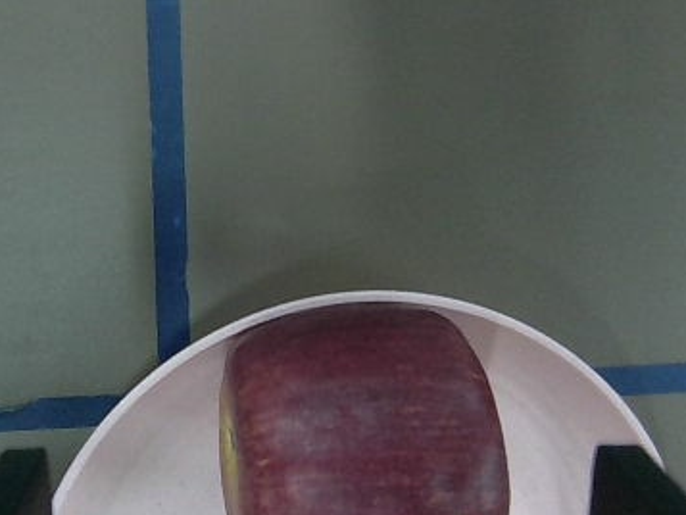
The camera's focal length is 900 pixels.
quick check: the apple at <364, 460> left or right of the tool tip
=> right
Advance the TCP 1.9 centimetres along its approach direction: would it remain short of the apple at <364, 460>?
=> yep
